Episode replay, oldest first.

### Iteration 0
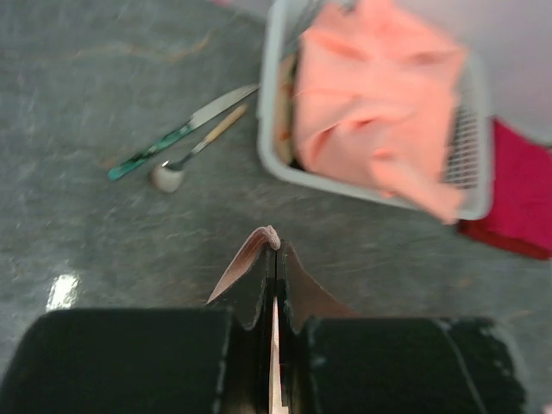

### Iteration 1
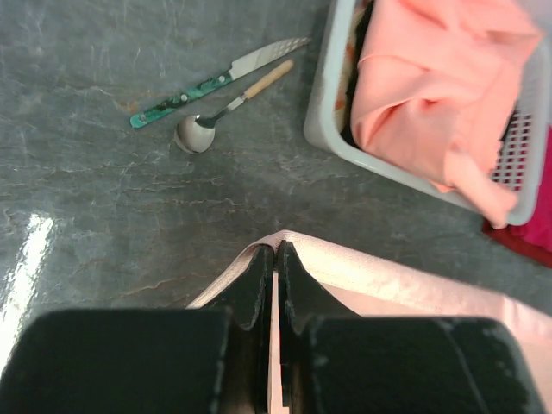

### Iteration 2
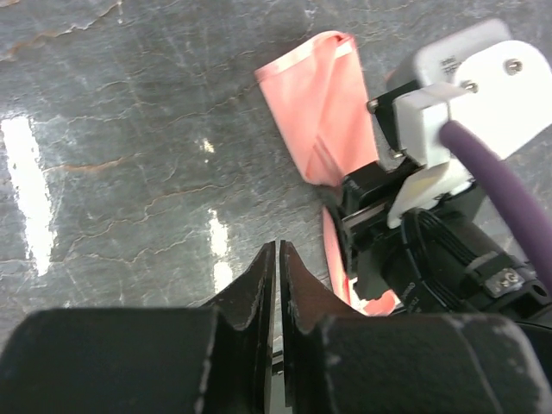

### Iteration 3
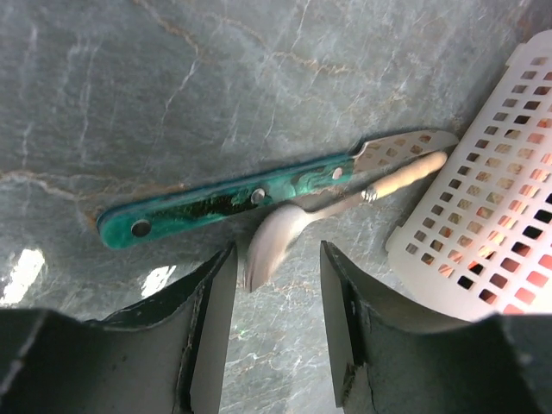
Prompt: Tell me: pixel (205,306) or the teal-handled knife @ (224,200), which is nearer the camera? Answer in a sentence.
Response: Comparing pixel (205,306) with the teal-handled knife @ (224,200), the nearer to the camera is pixel (205,306).

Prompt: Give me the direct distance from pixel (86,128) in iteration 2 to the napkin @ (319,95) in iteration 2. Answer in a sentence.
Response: The napkin @ (319,95) in iteration 2 lies at a distance from pixel (86,128) in iteration 2 of about 6.3 inches.

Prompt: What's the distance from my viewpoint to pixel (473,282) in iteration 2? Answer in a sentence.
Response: The camera sees pixel (473,282) in iteration 2 at a depth of 5.8 inches.

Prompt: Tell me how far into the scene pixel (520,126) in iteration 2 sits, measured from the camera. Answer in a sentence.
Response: The camera sees pixel (520,126) in iteration 2 at a depth of 4.6 inches.

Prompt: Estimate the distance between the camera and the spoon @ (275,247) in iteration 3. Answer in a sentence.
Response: Looking through the camera, the spoon @ (275,247) in iteration 3 is about 6.0 inches away.

